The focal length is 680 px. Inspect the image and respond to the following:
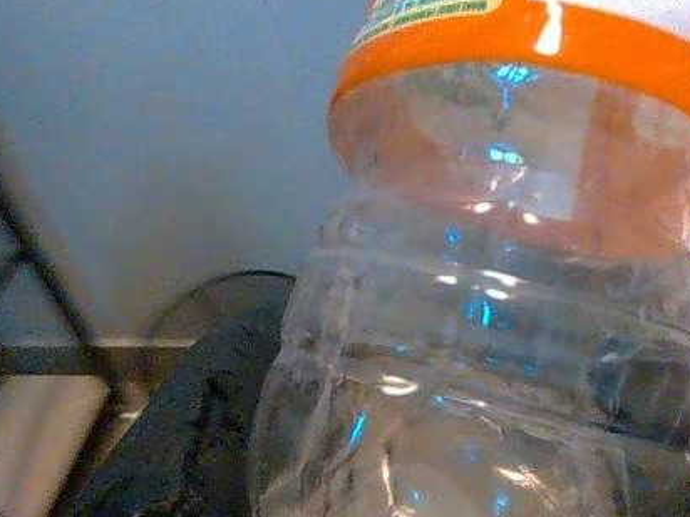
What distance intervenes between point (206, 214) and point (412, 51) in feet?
2.73

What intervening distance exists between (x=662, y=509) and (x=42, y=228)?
97.7cm

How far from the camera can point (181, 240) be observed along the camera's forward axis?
2.990ft

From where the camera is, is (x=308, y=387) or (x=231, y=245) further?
(x=231, y=245)

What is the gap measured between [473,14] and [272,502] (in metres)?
0.05

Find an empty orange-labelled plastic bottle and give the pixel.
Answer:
(499, 337)

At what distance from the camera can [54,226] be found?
3.064 ft

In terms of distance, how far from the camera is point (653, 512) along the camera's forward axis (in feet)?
0.21

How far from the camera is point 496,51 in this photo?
0.214 feet

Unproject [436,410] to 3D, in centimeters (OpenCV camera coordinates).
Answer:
(0.9, 1.5, 6.7)

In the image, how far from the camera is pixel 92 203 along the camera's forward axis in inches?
35.52

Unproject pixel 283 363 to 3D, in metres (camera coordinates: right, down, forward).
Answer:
(-0.007, 0.011, 0.074)

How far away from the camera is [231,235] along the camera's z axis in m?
0.90

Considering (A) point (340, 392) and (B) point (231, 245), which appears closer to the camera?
(A) point (340, 392)

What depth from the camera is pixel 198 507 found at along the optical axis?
61 millimetres

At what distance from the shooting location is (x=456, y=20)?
68 millimetres

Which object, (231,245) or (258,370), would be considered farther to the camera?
(231,245)

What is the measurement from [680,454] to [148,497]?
5.0 centimetres
